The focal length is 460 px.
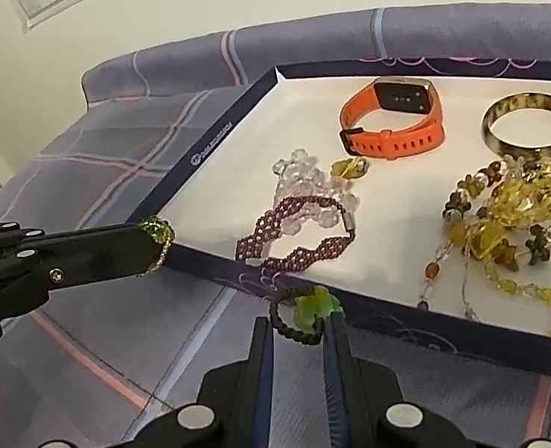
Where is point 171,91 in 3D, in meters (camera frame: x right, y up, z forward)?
(-0.128, 0.160, 0.532)

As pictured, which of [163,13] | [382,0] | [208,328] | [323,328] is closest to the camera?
[323,328]

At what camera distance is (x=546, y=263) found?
6.99 inches

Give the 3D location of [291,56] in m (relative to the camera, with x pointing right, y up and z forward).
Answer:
(0.014, 0.157, 0.410)

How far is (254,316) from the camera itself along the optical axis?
22.5 centimetres

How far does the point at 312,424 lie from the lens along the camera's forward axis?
172mm

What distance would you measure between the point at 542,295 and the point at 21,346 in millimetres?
314

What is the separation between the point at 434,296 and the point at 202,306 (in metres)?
0.12

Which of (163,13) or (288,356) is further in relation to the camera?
(163,13)

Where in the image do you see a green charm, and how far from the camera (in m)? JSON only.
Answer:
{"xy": [302, 315], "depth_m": 0.132}

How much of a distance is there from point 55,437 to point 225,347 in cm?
11.3

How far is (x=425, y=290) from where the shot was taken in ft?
0.64

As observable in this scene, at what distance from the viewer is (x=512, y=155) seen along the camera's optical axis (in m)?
0.22

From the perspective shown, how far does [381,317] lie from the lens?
176mm

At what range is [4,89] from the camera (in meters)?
0.92

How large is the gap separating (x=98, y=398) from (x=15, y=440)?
0.07 m

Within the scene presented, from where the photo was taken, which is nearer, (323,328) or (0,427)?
(323,328)

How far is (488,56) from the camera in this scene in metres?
0.30
